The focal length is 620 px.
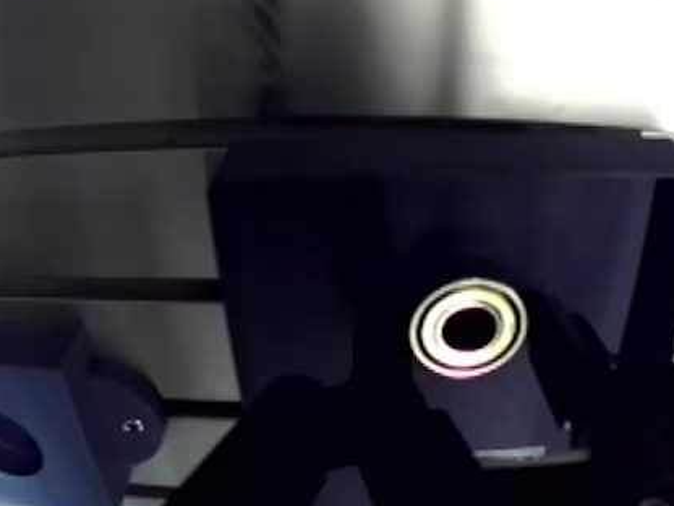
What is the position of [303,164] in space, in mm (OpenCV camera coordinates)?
(-8, -21, 145)

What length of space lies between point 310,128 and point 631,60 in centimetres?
8.9

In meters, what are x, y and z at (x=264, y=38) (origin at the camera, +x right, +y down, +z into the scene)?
(-0.018, -0.054, 0.150)

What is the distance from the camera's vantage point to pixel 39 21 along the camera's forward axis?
0.480 feet

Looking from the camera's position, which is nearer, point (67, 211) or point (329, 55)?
point (329, 55)

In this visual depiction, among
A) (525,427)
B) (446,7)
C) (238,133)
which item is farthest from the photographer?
(525,427)

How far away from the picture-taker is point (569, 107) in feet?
0.51

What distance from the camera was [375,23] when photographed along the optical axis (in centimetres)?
14.8

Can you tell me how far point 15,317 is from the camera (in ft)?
0.64

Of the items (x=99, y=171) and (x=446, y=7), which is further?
(x=99, y=171)

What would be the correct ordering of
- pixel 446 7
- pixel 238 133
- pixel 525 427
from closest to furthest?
pixel 446 7
pixel 238 133
pixel 525 427

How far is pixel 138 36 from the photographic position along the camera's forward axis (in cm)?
14.9

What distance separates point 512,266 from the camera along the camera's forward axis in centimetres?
17.4

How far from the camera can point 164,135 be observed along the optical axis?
0.553 ft

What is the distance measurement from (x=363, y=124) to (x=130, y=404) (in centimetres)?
12.2

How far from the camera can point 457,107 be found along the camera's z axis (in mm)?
158

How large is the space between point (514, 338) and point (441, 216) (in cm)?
4.2

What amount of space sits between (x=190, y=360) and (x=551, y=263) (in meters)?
0.12

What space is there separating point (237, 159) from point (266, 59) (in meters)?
0.03

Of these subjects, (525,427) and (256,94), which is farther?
(525,427)

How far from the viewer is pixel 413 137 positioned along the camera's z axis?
157 millimetres

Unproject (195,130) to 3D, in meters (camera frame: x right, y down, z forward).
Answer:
(-0.039, -0.034, 0.168)

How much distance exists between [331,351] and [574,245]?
0.260 feet
